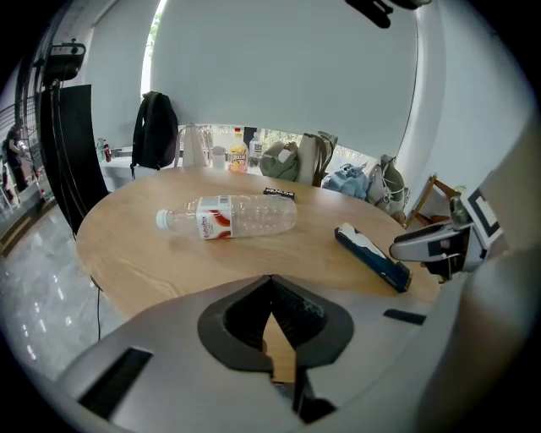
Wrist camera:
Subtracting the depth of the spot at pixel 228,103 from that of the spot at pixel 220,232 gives -36.6 cm.
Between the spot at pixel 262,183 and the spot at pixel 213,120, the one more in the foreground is the spot at pixel 262,183.
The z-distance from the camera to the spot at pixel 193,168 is 46.3 cm.
